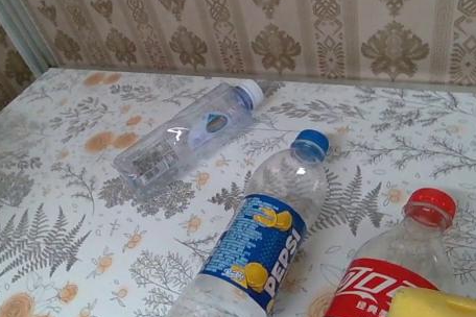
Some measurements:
Prompt: If I tell the robot to shift its gripper rightward in the camera frame, will that help it reach the red-label bottle seen at column 372, row 301?
Response: yes

Prompt: To set a cup down as far from the red-label bottle seen at column 372, row 301 as possible, which side of the image should it go on, right or left?
Response: left

